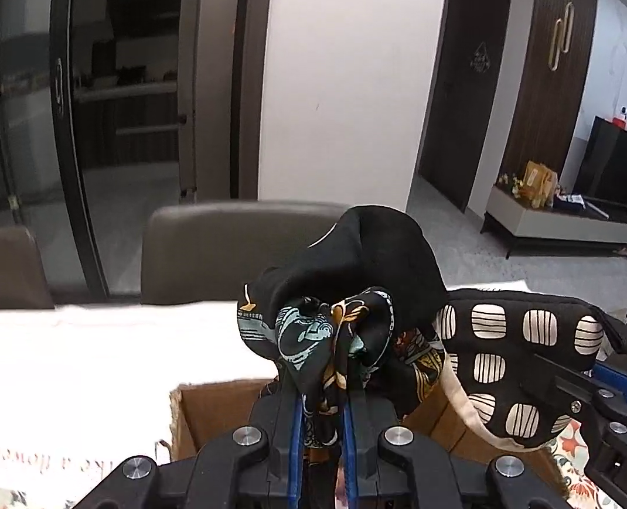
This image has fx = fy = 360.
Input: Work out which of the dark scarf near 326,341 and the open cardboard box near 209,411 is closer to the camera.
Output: Closer: the dark scarf
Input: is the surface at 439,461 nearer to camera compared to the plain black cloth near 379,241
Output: yes
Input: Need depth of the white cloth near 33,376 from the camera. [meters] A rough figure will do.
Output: That's 0.35 meters.
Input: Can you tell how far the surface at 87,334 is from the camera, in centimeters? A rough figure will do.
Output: The surface at 87,334 sits about 43 centimeters away.
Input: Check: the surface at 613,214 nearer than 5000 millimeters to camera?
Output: yes
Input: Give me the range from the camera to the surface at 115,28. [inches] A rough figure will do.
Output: Its depth is about 97 inches.
